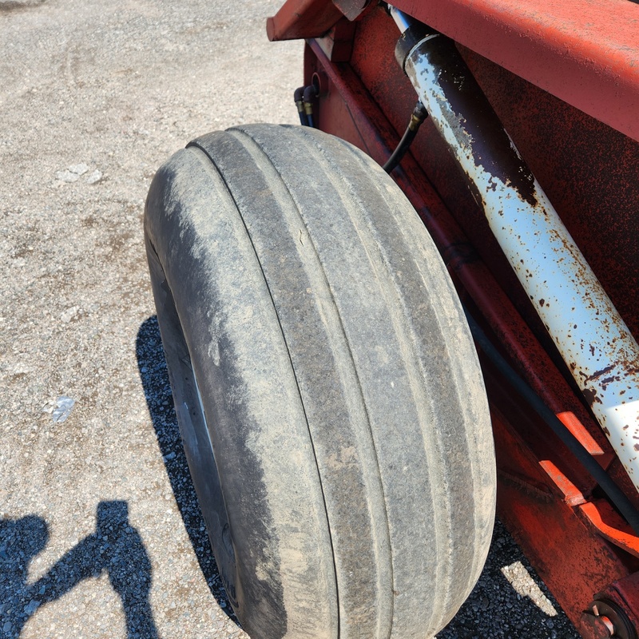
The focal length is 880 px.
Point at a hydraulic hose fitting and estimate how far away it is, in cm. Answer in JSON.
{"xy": [300, 105], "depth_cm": 188.7}
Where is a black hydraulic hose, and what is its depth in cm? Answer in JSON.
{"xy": [406, 136], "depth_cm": 146.2}
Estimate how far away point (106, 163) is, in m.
2.38
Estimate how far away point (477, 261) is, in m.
1.39
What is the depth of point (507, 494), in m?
1.37
